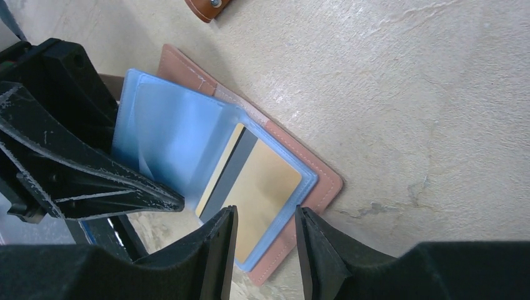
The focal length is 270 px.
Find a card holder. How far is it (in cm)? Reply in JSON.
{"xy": [175, 124], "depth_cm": 17.4}
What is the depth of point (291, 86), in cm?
15.7
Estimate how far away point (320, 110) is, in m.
0.150
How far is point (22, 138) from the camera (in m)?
0.135
